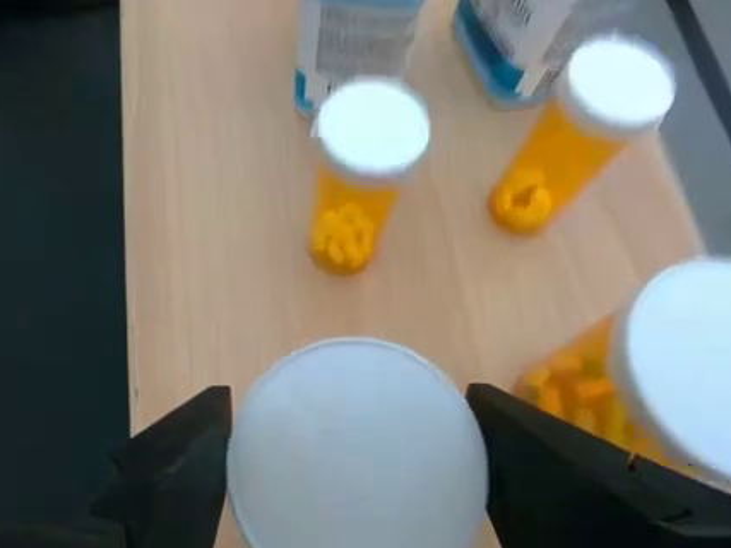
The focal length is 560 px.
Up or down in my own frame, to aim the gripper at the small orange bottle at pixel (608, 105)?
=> In the gripper's frame, pointing straight at the small orange bottle at pixel (608, 105) requires the gripper to move up.
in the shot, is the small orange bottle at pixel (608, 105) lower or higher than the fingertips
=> In the shot, the small orange bottle at pixel (608, 105) appears higher than the fingertips.
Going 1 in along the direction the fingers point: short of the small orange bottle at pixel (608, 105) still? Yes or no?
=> yes
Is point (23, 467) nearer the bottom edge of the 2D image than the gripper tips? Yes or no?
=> Yes.
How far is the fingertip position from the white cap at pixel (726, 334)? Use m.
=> Measured at the fingertips, my distance to the white cap at pixel (726, 334) is 0.076 m.
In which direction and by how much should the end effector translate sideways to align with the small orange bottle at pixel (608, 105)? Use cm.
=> For the fingers to line up with the small orange bottle at pixel (608, 105), the hand should shift 6.6 cm right.
